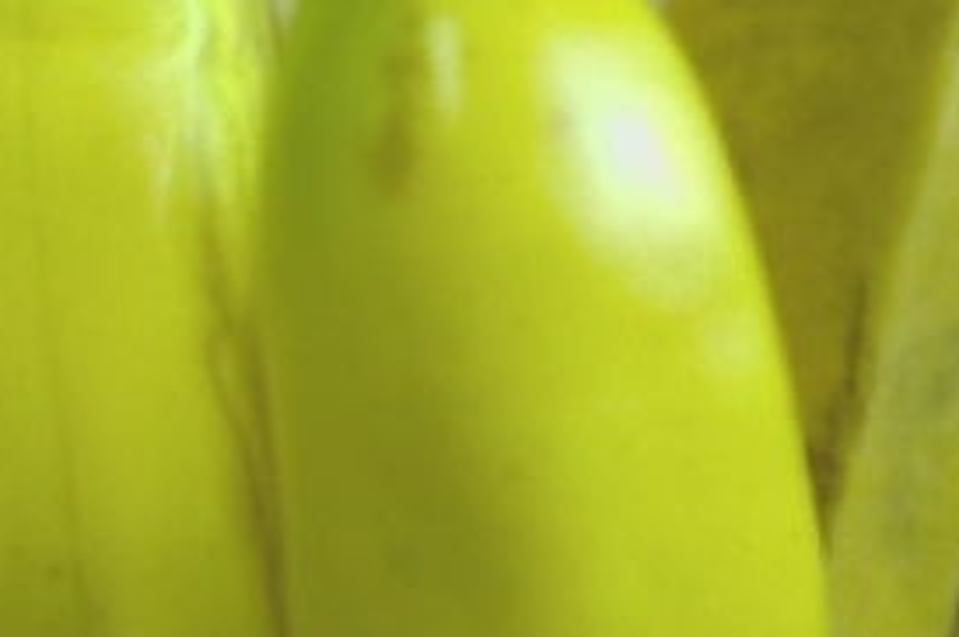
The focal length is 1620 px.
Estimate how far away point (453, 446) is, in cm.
10.4
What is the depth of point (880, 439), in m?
0.143
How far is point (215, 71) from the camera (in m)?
0.117
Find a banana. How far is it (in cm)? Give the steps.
Pixel: (558, 621)
Edge pixels: (277, 434), (785, 383)
Apparent size = sqrt((785 - 277)^2 + (434 - 383)^2) = 511 px
Physical size: about 3.5 cm
Depth = focal length * physical size / apparent size = 1620 * 3.5 / 511 = 11.1 cm
